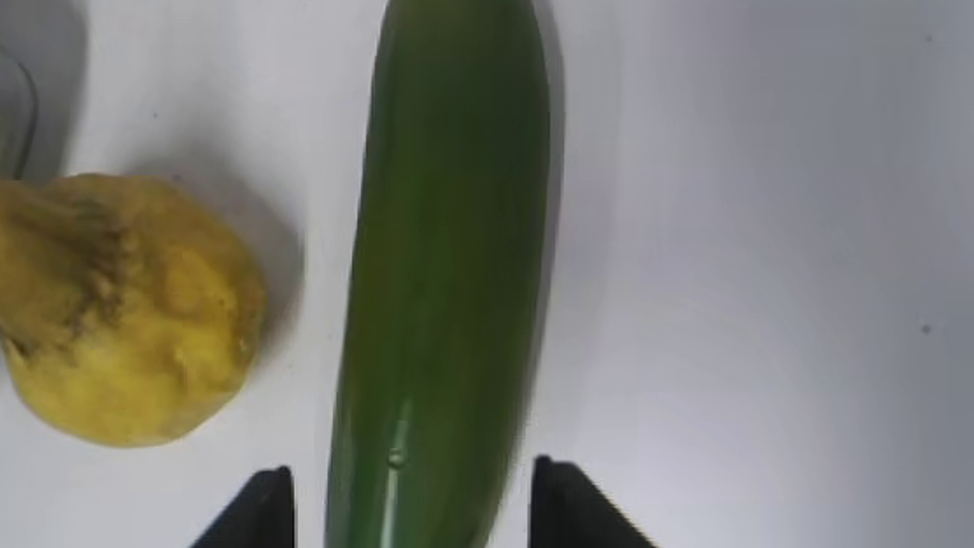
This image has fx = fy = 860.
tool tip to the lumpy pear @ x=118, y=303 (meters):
0.11
